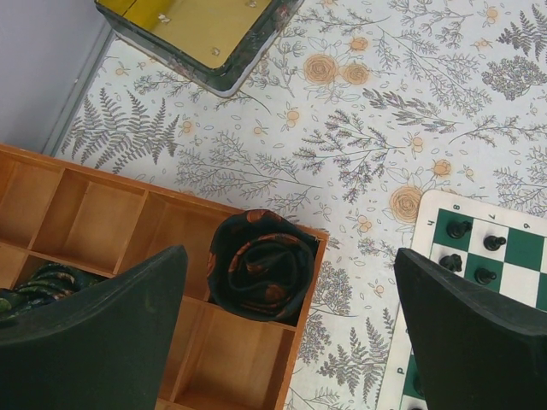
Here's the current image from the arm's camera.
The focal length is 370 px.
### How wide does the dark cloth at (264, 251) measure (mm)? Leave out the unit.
85

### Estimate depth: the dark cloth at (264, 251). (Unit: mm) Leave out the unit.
318

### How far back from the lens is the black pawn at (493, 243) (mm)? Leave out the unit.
364

